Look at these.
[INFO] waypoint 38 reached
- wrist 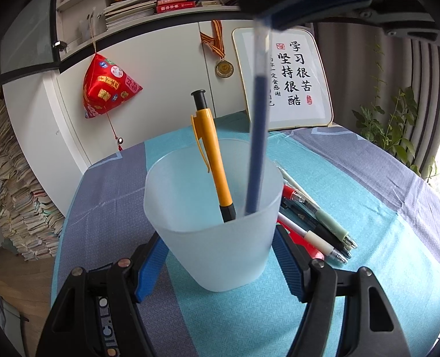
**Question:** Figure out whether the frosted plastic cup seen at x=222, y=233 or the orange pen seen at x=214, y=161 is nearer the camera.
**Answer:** the frosted plastic cup

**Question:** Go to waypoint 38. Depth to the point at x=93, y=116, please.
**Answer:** 434 mm

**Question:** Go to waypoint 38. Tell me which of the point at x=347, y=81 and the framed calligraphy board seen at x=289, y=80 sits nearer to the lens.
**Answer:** the framed calligraphy board seen at x=289, y=80

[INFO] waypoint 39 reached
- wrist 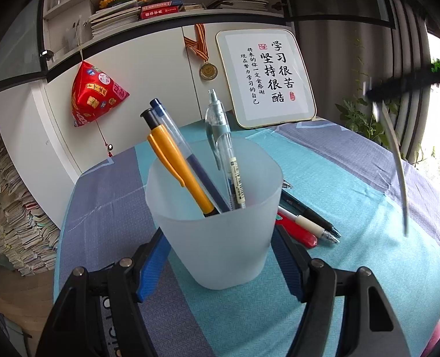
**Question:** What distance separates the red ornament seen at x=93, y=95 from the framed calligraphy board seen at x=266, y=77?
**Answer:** 419 mm

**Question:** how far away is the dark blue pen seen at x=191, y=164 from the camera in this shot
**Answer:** 110 mm

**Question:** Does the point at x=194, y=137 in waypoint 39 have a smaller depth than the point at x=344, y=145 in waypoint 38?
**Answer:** no

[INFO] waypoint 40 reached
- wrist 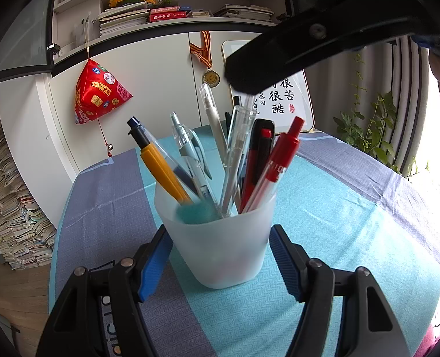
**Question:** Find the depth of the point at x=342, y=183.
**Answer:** 217 mm

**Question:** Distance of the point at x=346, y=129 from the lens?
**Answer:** 472 mm

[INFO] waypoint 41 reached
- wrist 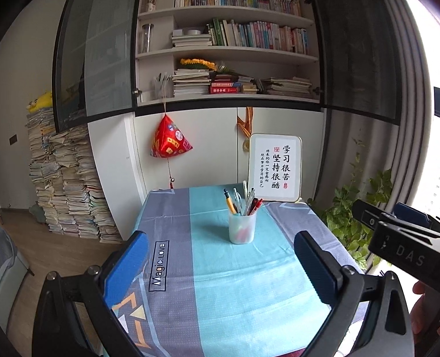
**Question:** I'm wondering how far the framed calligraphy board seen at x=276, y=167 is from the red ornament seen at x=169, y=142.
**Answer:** 436 mm

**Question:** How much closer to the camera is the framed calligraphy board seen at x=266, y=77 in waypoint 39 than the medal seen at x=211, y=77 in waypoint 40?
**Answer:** 245 mm

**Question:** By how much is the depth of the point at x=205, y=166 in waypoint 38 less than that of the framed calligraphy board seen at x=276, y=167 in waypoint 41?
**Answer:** 486 mm

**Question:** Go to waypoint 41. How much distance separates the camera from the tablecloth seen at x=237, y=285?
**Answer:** 318 mm

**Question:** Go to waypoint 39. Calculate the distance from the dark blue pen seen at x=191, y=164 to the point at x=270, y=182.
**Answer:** 50 mm

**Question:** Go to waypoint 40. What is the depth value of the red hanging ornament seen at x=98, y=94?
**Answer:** 339 mm

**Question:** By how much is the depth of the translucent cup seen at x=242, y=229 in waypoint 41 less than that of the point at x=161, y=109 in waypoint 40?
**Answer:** 146 mm

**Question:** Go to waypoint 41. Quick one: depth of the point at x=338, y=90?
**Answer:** 722 mm

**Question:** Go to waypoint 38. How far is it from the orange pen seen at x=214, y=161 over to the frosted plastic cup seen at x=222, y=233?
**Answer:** 50 mm

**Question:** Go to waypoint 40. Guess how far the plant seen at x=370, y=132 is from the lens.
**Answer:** 420 mm

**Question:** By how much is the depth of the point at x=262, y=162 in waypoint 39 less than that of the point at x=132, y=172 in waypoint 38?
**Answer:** 183 mm

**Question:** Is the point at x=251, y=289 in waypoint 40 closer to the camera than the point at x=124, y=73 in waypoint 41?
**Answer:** yes

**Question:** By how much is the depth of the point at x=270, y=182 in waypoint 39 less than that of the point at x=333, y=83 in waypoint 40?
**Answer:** 505 mm

